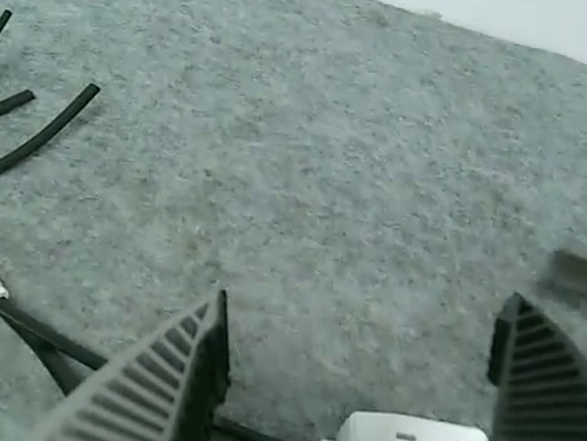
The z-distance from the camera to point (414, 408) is twenty centimetres.
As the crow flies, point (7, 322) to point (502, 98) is twenty-seven centimetres.
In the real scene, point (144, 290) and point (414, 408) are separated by ten centimetres, point to point.
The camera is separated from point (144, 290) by twenty centimetres.
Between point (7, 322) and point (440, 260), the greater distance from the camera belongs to point (440, 260).
